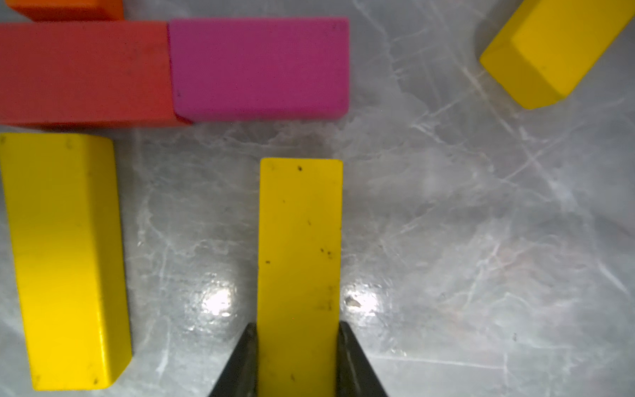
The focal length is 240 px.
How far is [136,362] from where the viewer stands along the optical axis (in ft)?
0.33

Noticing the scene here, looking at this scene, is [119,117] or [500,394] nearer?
[119,117]

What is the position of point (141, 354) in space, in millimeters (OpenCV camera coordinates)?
(-79, 65, 100)

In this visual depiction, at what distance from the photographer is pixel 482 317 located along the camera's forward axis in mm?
115

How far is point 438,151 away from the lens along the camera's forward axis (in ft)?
0.34

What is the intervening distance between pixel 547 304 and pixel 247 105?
156 mm

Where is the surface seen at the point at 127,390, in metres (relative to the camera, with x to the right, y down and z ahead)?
(-0.087, 0.082, 0.101)

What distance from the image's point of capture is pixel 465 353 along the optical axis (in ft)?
0.38

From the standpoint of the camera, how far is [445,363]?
11.6 centimetres

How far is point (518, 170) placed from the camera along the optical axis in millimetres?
108

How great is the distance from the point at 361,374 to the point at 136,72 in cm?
11.4

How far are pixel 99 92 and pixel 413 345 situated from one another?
157mm

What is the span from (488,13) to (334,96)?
7.2 cm

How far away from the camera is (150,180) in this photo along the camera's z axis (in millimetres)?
91

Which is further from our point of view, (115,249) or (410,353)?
(410,353)

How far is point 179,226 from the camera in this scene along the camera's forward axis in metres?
0.10

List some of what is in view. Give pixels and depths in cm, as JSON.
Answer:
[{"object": "marble table", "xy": [486, 243], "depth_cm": 11.1}, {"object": "pink block", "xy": [259, 69], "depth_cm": 8.0}, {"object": "red block", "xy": [78, 72], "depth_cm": 7.2}, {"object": "orange block", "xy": [64, 0], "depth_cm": 7.0}, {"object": "yellow block", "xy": [299, 243], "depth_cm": 7.9}]
